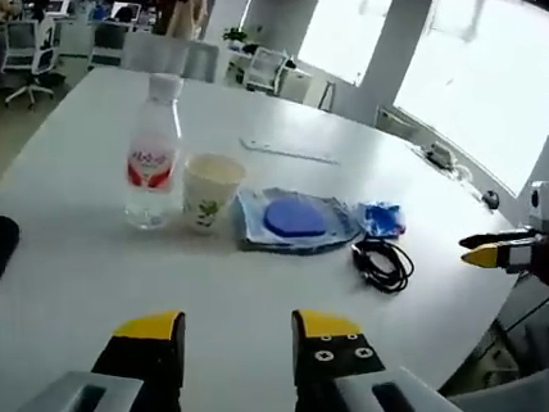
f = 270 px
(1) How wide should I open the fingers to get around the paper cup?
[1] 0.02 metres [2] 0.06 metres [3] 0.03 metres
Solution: 2
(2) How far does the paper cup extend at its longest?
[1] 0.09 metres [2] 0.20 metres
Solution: 1
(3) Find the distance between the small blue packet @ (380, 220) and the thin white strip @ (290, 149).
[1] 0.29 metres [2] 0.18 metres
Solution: 1
